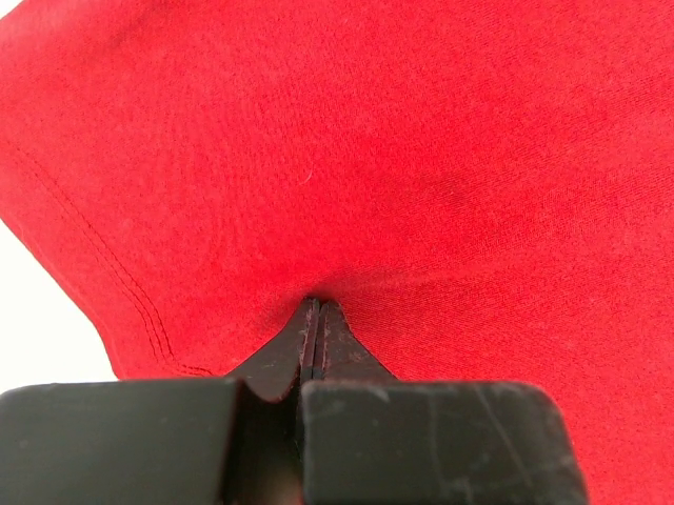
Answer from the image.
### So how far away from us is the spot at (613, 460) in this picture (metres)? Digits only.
0.143

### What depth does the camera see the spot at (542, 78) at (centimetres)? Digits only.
11.5

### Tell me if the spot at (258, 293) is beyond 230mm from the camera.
nope

